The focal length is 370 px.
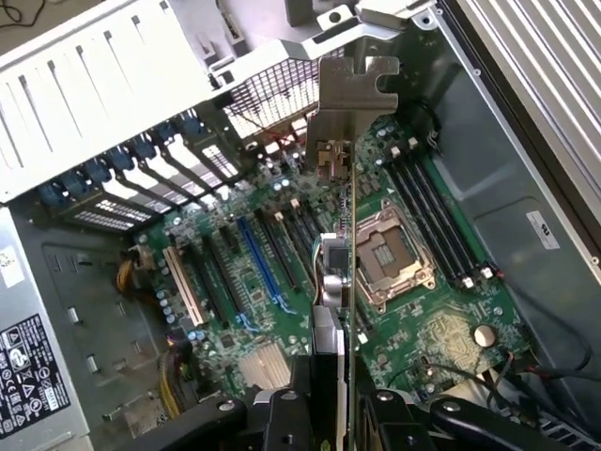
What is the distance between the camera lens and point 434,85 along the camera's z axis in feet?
1.03

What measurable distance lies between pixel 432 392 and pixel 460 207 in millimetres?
185

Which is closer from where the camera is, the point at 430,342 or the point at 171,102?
the point at 171,102

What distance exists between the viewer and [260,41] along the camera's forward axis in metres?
0.43

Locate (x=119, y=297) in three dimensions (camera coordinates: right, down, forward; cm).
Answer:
(-16.5, 6.2, 33.8)

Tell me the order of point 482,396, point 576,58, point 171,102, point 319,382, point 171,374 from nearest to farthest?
point 319,382 → point 171,102 → point 171,374 → point 482,396 → point 576,58

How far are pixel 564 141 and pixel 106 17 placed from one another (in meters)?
0.57

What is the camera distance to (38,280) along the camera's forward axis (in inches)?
9.90

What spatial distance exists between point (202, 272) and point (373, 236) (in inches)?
7.11

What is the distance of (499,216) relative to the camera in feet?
1.03

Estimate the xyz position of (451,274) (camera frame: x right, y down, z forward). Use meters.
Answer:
(0.151, 0.045, 0.367)

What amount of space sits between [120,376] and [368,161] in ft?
0.99

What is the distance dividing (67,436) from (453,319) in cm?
32.9

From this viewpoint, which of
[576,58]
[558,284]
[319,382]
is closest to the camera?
[319,382]

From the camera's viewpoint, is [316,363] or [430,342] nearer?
[316,363]

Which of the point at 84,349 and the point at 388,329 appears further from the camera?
the point at 388,329

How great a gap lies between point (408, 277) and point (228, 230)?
190mm

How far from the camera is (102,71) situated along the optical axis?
0.46m

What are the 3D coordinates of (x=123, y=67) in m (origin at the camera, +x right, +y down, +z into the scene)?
(-0.220, -0.203, 0.456)

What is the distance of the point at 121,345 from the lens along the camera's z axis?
30.6cm

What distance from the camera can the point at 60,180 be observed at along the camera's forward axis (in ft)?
0.93

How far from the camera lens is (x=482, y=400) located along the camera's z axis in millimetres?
360

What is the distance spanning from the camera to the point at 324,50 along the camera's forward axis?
26.8cm
